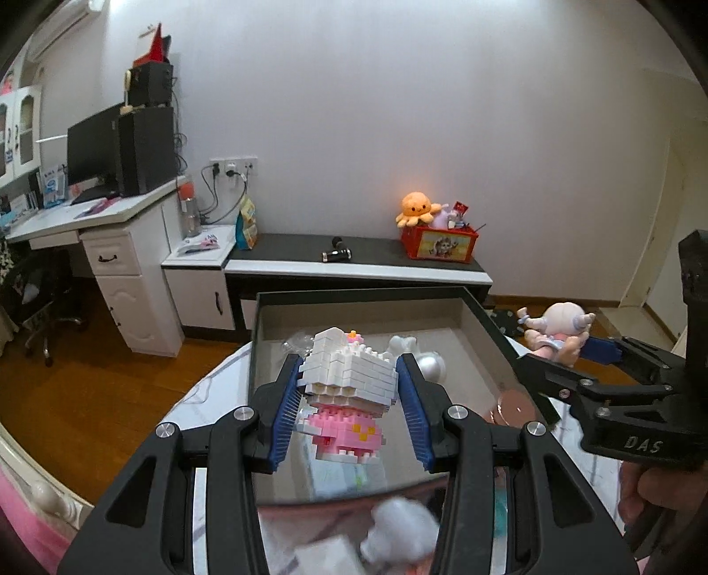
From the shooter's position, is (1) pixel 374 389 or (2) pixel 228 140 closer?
(1) pixel 374 389

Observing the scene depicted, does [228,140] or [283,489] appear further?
[228,140]

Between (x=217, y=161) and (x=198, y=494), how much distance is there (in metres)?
1.320

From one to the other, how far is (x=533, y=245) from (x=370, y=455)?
186.7 centimetres

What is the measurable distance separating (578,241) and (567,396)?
213.1cm

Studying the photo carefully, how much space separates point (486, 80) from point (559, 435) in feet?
4.807

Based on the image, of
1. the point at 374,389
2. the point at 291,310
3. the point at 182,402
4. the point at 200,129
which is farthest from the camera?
the point at 200,129

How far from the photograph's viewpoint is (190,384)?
0.999 metres

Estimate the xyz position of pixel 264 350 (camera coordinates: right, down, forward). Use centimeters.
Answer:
(-9.6, 7.0, 30.3)

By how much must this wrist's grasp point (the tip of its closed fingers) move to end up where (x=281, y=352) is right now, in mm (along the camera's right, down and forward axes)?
(-77, 38, 178)

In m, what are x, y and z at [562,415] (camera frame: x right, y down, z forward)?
(0.275, 0.159, 0.240)

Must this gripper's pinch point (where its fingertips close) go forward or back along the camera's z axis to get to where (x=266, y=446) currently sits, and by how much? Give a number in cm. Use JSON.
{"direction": "back", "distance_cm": 6.6}

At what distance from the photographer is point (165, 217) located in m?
0.963

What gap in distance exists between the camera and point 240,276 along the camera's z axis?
1.039m

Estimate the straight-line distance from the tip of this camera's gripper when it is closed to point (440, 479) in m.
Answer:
0.124

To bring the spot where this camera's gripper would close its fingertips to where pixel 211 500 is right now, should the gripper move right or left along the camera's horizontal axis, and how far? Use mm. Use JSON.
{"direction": "left", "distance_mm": 29}

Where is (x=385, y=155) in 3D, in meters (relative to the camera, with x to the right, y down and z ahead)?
(0.180, -0.633, 1.162)

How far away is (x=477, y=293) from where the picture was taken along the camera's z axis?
1174mm

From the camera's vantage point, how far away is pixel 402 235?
4.481ft

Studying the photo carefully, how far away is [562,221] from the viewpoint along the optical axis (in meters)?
1.368

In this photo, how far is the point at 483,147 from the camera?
112.7 cm

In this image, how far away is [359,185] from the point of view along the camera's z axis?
48.78 inches

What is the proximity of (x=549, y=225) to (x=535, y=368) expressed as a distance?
5.956 ft

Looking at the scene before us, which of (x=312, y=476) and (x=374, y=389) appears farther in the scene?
(x=312, y=476)

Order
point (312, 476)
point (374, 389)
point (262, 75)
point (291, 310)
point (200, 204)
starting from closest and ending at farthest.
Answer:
point (374, 389) → point (312, 476) → point (291, 310) → point (262, 75) → point (200, 204)

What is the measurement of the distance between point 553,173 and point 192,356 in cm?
223.1

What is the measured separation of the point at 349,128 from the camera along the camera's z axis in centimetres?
107.9
